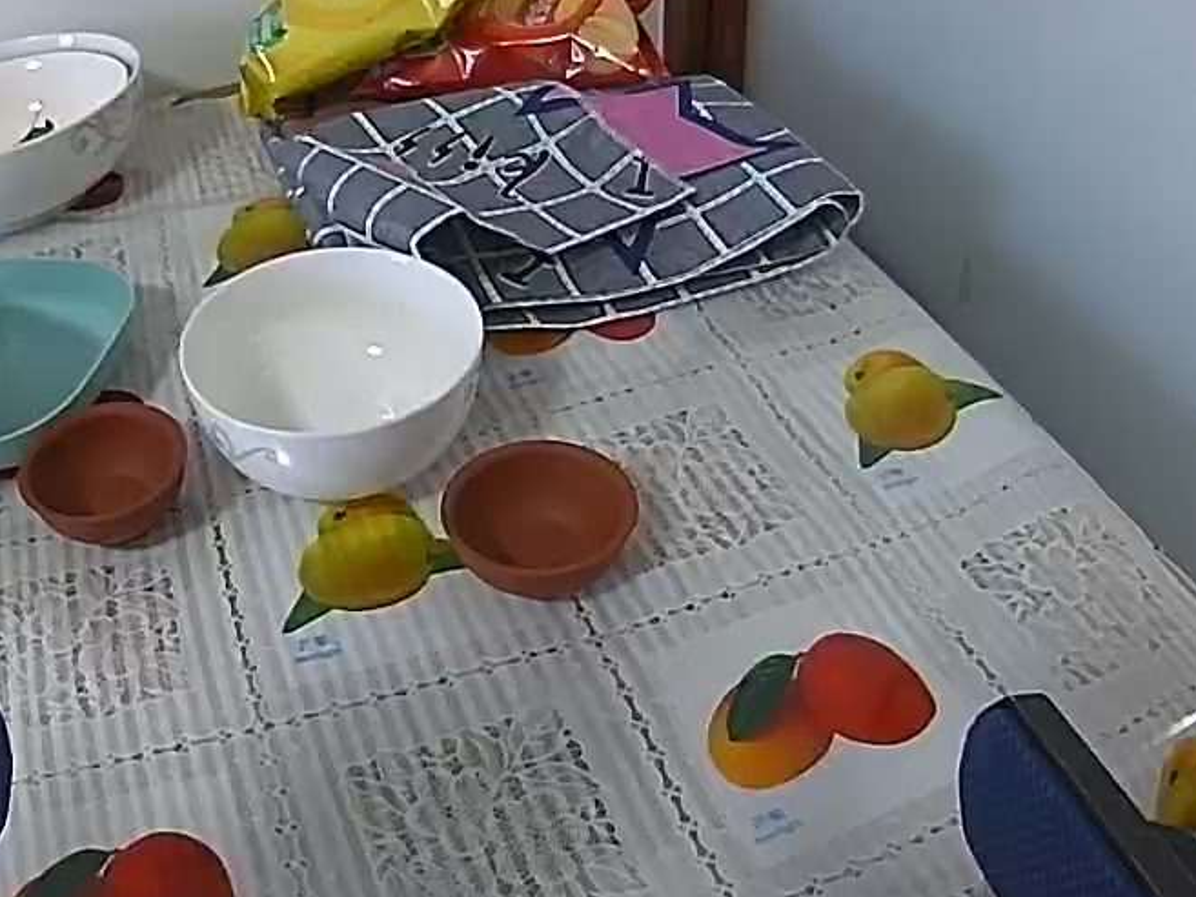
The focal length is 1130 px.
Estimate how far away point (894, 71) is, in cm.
69.5
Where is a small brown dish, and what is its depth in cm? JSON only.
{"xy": [104, 472], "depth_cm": 45.8}
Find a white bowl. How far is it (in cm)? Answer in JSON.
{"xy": [328, 373], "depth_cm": 48.8}
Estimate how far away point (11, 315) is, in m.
0.554
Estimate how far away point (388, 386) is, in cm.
48.3
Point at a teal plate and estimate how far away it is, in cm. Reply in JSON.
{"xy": [64, 315], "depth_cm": 55.1}
